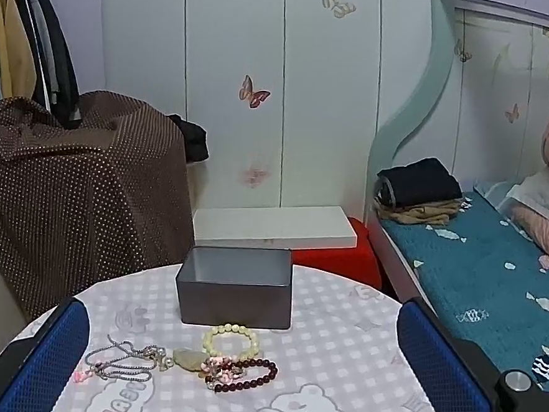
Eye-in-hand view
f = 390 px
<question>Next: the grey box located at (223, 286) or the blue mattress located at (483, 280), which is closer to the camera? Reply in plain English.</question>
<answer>Of the grey box located at (223, 286) and the blue mattress located at (483, 280), the one in front from the camera's view is the grey box.</answer>
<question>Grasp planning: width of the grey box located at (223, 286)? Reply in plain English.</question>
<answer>The real width of the grey box located at (223, 286) is roughly 14.2 cm.</answer>
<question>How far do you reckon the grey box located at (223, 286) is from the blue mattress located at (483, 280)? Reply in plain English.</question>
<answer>The grey box located at (223, 286) and the blue mattress located at (483, 280) are 91.5 cm apart.</answer>
